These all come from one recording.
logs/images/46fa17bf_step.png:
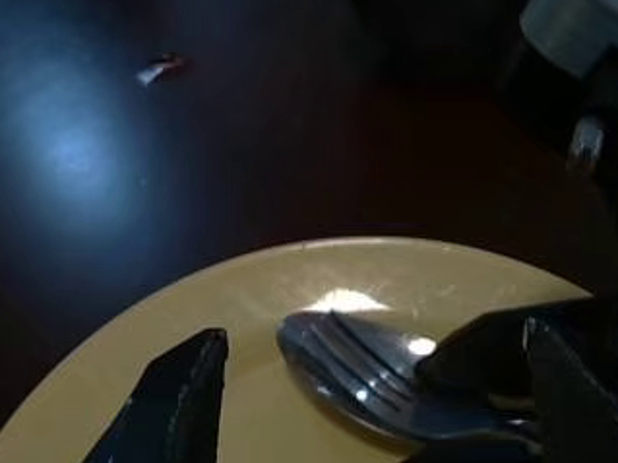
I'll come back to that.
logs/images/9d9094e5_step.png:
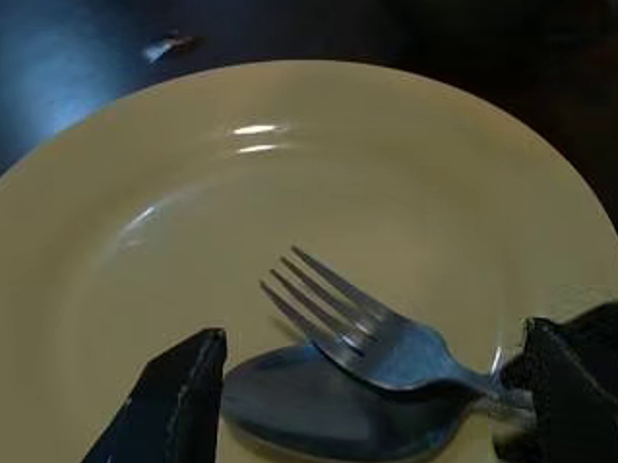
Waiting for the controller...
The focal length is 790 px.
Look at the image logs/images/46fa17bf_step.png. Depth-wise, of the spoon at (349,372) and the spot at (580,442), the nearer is the spot at (580,442).
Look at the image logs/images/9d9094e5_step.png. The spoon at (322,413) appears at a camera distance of 20.6cm.
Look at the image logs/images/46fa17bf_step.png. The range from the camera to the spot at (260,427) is 22.1cm.
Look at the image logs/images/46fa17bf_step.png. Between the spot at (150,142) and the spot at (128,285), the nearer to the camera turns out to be the spot at (128,285).
